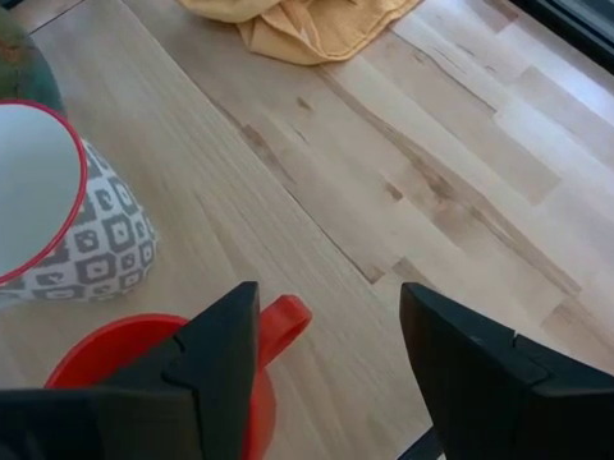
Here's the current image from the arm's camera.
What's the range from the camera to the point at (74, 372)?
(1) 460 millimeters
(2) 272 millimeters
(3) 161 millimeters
(3) 161 millimeters
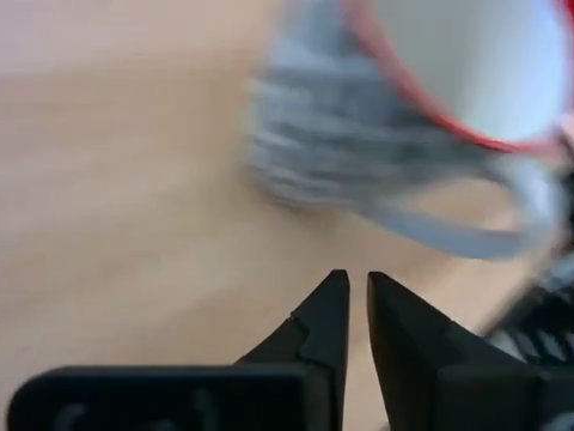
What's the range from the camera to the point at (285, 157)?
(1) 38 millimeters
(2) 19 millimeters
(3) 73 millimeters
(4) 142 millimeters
(4) 142 millimeters
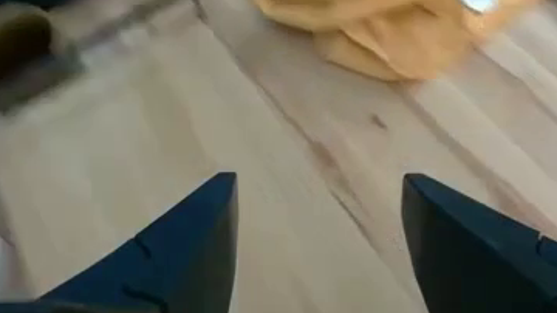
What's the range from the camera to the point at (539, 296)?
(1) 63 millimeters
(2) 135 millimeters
(1) 63 millimeters
